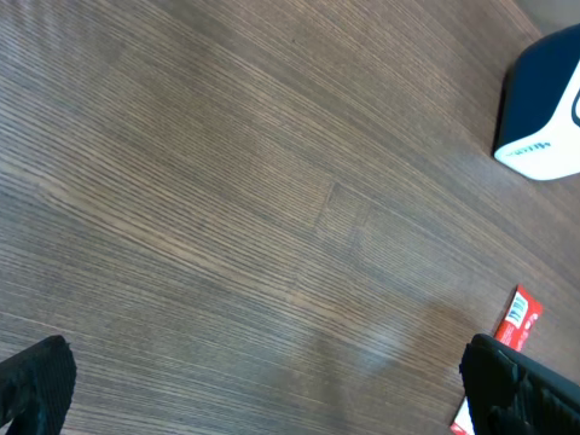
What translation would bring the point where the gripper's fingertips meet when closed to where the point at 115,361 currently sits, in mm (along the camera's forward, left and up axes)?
(115, 90, -45)

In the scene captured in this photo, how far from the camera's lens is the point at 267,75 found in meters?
0.267

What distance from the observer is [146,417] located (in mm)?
216

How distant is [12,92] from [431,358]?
0.345 m

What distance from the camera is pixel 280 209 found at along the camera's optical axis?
26.6 centimetres

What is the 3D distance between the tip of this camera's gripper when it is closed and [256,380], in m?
0.172

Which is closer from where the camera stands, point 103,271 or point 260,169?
point 103,271

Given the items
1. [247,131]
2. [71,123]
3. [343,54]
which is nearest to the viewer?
[71,123]

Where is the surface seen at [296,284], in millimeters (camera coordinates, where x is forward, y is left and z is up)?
(269, -4, -46)

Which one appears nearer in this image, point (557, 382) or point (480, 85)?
point (557, 382)

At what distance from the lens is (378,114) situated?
1.034ft

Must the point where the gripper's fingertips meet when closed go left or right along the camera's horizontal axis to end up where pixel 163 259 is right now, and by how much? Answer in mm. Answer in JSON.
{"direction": "left", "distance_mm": 68}

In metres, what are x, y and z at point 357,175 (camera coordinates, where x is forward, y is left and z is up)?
(0.301, -0.050, 0.031)

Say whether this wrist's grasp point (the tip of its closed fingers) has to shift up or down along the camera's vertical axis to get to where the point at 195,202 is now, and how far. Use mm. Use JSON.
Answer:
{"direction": "up", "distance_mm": 43}

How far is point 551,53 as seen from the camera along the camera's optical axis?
0.348 metres

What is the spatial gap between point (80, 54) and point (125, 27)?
31 millimetres

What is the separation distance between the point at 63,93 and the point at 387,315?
0.869ft

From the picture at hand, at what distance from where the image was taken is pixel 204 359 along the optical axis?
0.769 feet

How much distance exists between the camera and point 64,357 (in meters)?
0.089

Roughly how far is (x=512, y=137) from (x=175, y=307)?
32.5 cm

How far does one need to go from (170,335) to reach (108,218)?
76 mm

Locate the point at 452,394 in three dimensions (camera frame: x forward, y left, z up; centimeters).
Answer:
(34.0, -13.9, -15.2)

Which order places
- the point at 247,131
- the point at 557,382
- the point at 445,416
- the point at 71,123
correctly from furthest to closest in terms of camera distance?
the point at 445,416 → the point at 247,131 → the point at 71,123 → the point at 557,382

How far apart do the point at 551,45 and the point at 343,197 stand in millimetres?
239

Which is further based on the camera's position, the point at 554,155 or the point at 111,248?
the point at 554,155

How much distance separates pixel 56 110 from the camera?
0.202 m

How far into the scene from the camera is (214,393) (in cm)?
23.6
